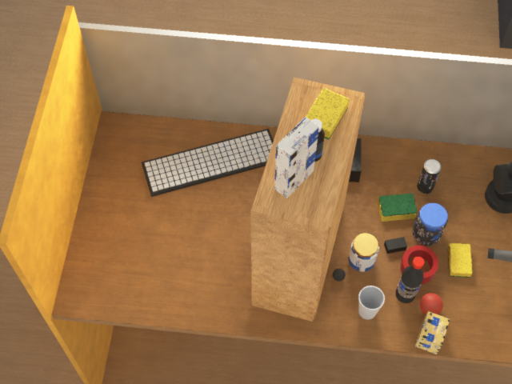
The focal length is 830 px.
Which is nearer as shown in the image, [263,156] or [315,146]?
[315,146]

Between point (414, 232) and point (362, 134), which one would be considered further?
point (362, 134)

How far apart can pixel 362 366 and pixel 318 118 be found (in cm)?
152.5

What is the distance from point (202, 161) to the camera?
2.686 meters

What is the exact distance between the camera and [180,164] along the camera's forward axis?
105.50 inches

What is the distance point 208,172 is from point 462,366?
135.0cm

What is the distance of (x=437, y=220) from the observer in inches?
96.85

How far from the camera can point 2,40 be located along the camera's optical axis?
4.056 metres

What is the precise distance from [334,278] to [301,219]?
0.594m

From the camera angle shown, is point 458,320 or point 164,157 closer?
point 458,320

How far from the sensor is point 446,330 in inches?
91.88

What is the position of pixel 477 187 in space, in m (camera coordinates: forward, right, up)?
(2.658, 0.707, 0.014)

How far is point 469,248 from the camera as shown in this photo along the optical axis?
251.9 cm

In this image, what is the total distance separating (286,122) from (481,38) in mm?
2319

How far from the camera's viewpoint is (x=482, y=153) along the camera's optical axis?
8.929ft

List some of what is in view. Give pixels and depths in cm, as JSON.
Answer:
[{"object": "jar", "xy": [430, 224], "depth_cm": 245.3}, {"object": "sponge", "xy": [397, 207], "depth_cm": 257.6}]

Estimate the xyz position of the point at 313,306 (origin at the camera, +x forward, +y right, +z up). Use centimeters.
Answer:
(233.7, 16.1, -32.3)

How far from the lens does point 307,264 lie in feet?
6.914
